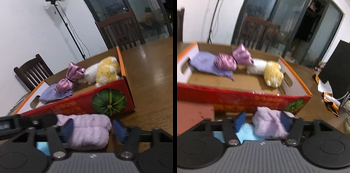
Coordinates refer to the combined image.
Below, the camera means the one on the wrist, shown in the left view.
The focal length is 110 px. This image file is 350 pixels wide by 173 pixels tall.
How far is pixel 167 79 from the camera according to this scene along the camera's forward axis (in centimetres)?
20.3

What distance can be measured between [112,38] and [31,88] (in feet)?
3.150

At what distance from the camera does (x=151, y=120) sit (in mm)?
150

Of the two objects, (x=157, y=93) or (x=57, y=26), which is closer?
(x=157, y=93)

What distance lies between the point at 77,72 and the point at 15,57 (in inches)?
33.65

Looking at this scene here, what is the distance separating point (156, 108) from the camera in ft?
0.532

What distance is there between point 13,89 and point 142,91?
36.11 inches

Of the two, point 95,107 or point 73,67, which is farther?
point 73,67

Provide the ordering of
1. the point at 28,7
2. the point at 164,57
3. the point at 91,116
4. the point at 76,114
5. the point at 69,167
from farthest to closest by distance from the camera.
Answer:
the point at 28,7
the point at 164,57
the point at 76,114
the point at 91,116
the point at 69,167

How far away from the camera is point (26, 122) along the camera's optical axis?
110 millimetres

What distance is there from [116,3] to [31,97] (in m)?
1.879

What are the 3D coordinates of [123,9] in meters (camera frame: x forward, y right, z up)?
(1.479, 0.573, 1.263)

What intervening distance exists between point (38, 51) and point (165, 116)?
1330 millimetres

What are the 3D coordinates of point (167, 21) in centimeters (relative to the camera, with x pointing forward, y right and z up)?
(129.9, 130.0, 110.8)

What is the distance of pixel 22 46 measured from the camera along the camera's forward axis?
3.247 ft

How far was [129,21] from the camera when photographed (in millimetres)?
965

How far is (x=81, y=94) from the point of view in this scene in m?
0.181

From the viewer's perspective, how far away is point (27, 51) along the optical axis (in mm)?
1036

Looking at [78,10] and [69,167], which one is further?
[78,10]

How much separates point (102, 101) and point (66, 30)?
6.103ft

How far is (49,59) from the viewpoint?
134.1 cm

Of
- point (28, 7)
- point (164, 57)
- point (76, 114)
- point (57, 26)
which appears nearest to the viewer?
point (76, 114)

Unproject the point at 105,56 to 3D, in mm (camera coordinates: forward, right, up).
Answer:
(362, 61, 100)
